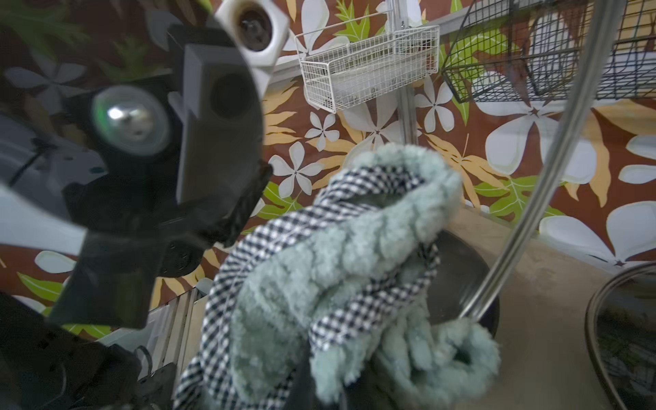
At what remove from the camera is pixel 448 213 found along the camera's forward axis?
0.062 metres

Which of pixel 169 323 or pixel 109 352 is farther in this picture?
pixel 169 323

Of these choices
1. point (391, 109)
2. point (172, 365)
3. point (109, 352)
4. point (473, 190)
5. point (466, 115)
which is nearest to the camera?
point (109, 352)

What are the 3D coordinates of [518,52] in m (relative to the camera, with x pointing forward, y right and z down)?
(0.399, 0.333, -0.247)

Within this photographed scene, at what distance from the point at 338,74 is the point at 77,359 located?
536 millimetres

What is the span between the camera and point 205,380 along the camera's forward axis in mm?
77

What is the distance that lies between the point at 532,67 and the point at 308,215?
0.529m

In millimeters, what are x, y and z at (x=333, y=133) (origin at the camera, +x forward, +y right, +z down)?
(639, 21, -182)

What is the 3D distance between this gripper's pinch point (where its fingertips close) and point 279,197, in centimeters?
56.3

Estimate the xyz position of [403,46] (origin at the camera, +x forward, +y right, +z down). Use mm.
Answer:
(577, 193, -369)

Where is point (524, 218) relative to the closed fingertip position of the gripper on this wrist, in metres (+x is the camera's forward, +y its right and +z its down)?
(0.012, 0.092, -0.045)

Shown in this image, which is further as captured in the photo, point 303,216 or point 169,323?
point 169,323

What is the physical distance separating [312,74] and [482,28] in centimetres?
33.2

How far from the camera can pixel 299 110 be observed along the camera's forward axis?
58.2 cm

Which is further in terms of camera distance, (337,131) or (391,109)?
(391,109)

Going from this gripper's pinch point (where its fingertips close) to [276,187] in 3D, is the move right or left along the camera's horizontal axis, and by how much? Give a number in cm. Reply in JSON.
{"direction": "left", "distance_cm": 13.7}

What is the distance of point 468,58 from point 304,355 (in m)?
0.607

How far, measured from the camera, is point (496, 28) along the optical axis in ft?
1.348

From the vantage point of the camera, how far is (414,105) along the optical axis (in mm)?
672

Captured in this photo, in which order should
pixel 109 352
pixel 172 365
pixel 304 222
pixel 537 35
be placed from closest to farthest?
1. pixel 304 222
2. pixel 109 352
3. pixel 537 35
4. pixel 172 365

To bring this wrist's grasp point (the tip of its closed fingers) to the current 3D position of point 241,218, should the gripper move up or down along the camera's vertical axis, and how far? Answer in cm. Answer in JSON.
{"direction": "up", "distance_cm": 4.2}

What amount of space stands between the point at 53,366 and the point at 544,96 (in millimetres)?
779

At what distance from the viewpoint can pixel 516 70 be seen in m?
0.414

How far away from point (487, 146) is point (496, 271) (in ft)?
1.730

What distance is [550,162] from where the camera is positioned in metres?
0.102

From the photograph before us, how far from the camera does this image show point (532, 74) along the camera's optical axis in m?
0.395

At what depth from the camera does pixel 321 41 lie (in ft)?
1.796
